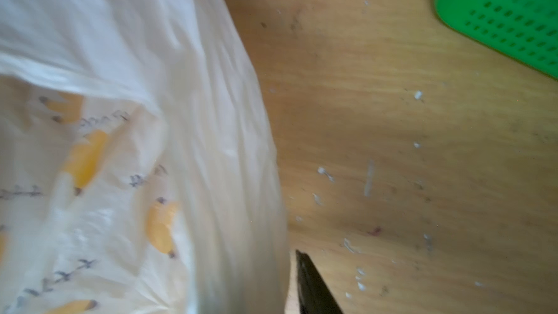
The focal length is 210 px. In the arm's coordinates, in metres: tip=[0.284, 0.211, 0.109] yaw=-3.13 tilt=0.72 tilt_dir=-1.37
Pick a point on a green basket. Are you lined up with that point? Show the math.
Green basket: pixel (496, 1)
Spot straight below the gripper: (284, 234)
Gap right in the picture: about 0.167 m
Gap up in the picture: about 0.166 m
Picture right, in the arm's axes = (cos(yaw), sin(yaw)) = (cos(-3.13), sin(-3.13)) = (-1.000, -0.012)
Picture up, in the arm's axes = (-sin(yaw), cos(yaw)) = (0.012, -1.000)
Move = gap right * picture right + gap up * picture up = 0.167 * (-1.000, -0.012) + 0.166 * (0.012, -1.000) = (-0.165, -0.168) m
Goal = tip + move = (0.284, 0.211) + (-0.165, -0.168) = (0.119, 0.043) m
Length of the move = sqrt((-0.165)^2 + (-0.168)^2) = 0.235 m
Lined up (within 0.02 m)? 0.235 >= 0.02, so no
